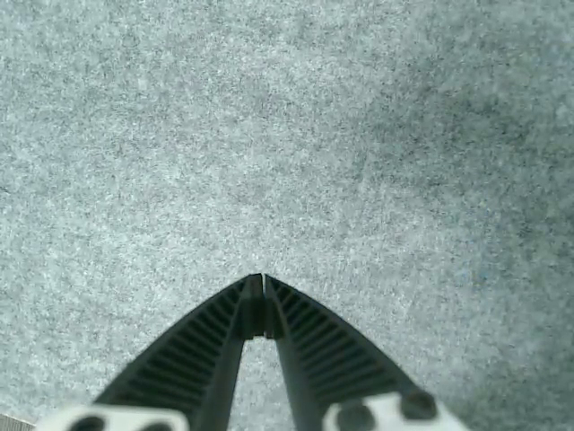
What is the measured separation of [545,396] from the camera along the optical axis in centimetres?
24.7

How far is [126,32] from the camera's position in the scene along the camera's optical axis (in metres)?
0.231

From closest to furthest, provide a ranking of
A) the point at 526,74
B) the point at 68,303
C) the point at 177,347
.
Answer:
the point at 177,347 < the point at 526,74 < the point at 68,303

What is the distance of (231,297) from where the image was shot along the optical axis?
0.397 feet

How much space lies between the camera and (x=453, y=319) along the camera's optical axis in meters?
0.243

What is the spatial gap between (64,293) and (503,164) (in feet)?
0.910

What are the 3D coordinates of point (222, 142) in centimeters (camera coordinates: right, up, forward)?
(-3.7, 4.4, 23.7)

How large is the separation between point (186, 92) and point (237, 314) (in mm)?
163

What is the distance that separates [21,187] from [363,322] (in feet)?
0.745

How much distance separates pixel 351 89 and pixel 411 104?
0.034 meters

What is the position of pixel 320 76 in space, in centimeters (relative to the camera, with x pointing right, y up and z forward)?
(2.0, 7.8, 22.6)

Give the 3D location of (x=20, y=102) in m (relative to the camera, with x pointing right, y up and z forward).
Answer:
(-0.159, 0.068, 0.243)

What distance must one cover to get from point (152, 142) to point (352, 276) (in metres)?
0.143

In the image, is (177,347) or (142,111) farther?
(142,111)

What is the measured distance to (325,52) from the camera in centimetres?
22.4

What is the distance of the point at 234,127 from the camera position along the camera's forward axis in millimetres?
235

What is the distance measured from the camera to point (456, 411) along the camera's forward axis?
0.252m

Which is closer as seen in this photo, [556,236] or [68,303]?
[556,236]

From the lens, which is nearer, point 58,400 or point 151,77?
point 151,77

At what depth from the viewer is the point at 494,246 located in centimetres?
23.5

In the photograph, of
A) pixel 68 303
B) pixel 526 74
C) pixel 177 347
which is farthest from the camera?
pixel 68 303

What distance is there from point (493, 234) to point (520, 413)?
0.377ft

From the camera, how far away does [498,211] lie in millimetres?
231
